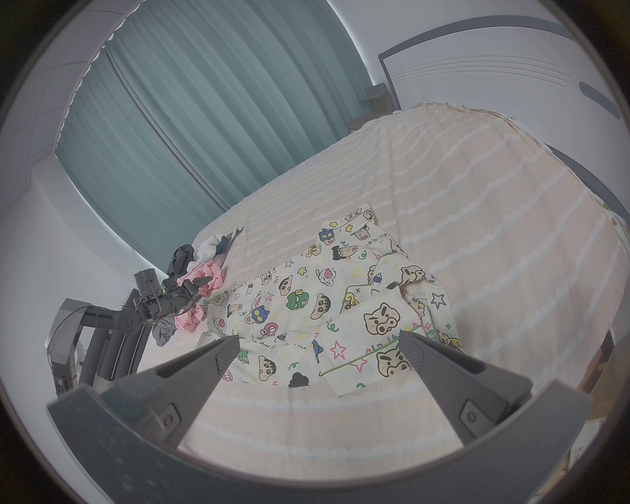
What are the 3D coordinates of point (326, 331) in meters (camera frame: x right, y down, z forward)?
(0.018, 0.123, 0.248)

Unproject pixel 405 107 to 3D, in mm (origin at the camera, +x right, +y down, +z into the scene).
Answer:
(606, -965, 827)

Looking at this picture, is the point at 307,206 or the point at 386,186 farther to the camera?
the point at 307,206

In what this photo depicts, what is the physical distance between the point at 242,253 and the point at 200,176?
4.122 ft

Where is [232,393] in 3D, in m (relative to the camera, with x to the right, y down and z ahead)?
(-0.175, 0.301, 0.274)

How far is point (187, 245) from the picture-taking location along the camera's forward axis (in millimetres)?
654

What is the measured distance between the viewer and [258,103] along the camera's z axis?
103.2 centimetres

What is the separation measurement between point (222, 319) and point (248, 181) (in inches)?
53.94

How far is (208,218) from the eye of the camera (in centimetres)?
161.7

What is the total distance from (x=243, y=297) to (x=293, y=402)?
315 millimetres

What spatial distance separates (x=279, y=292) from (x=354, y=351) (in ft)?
0.75

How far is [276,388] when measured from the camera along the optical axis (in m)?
0.25

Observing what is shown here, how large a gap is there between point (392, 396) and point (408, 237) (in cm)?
27.9

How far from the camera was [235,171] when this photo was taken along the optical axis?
1371 mm

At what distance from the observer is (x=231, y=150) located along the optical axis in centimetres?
124.5

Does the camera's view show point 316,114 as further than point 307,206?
Yes

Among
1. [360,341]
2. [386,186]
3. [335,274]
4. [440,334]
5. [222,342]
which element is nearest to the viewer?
[222,342]

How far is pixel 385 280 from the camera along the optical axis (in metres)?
0.26

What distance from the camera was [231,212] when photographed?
3.917ft

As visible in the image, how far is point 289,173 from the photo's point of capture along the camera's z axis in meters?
1.10

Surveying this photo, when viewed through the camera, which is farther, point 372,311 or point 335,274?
point 335,274

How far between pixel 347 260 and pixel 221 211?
165.6 cm

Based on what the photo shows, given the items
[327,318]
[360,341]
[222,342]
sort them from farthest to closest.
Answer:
[327,318], [360,341], [222,342]
